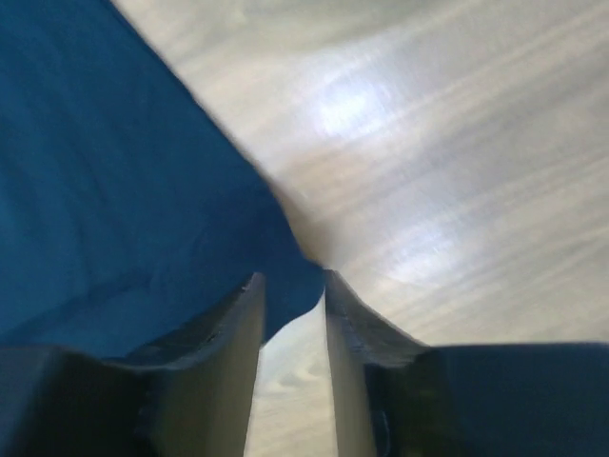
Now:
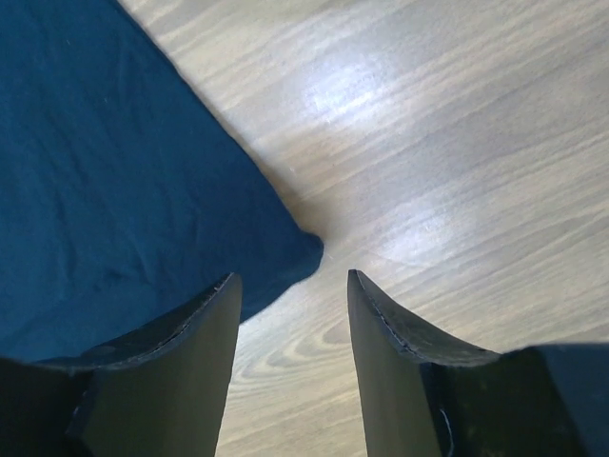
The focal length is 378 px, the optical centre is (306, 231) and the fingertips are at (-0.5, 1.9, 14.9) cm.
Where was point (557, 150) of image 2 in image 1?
[563, 174]
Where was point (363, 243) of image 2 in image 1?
[373, 265]
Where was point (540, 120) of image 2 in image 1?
[546, 145]
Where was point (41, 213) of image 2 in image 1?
[61, 232]
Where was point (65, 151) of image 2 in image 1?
[85, 174]
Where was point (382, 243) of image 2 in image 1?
[392, 265]
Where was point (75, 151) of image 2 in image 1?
[94, 174]
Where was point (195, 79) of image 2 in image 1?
[213, 108]
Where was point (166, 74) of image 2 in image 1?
[185, 104]
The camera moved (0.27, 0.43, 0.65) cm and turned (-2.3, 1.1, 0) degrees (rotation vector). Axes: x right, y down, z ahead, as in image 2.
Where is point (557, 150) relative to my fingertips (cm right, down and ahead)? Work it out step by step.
Match in image 1: (563, 174)
Lens distortion: small
With the camera's turn undone = (563, 174) rotated by (2.3, -1.1, 0) degrees = (554, 159)
Disparity in y = 159 - 150 = 9 px, too small to triangulate
Depth ≈ 21.7 cm
Right of the camera ≈ 14.6 cm
Down from the camera ≈ -4.7 cm
From the fingertips = (right, down, depth) - fingertips = (14.6, -4.7, 21.7) - (-0.5, 1.9, 14.9) = (15.1, -6.6, 6.8) cm
Between the fingers? no
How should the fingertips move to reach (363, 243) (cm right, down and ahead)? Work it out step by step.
Match in image 1: (373, 265)
Lens distortion: small
With the camera's turn undone = (373, 265) rotated by (2.3, -1.1, 0) degrees = (365, 250)
Disparity in y = 250 - 243 = 7 px, too small to triangulate
Depth ≈ 23.2 cm
Right of the camera = (x - centre x) × depth / focal length = (363 - 306) × 23.2 / 378 = 3.5 cm
Down from the camera = (y - centre y) × depth / focal length = (243 - 231) × 23.2 / 378 = 0.7 cm
From the fingertips = (right, down, depth) - fingertips = (3.5, 0.7, 23.2) - (-0.5, 1.9, 14.9) = (4.0, -1.2, 8.3) cm
Between the fingers? no
